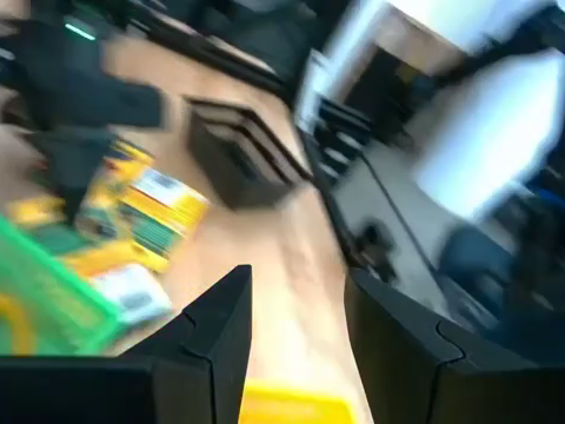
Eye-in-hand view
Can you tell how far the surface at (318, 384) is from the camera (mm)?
350
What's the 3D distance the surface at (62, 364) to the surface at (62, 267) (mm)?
229
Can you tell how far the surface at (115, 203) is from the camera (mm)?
346
